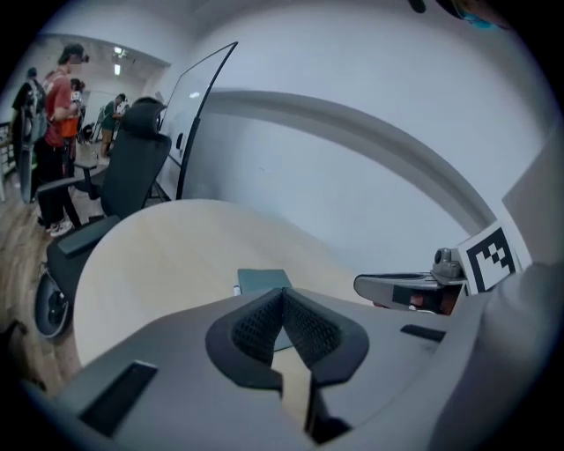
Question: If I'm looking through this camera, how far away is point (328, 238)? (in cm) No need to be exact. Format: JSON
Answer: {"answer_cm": 86}

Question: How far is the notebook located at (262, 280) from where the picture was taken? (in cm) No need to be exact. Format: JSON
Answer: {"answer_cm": 37}

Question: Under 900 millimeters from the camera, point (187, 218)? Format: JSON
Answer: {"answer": true}

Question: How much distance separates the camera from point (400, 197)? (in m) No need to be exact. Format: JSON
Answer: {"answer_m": 0.62}

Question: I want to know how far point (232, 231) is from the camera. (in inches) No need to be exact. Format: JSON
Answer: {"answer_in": 22}

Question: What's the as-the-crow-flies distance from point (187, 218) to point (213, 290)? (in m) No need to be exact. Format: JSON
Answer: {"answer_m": 0.36}

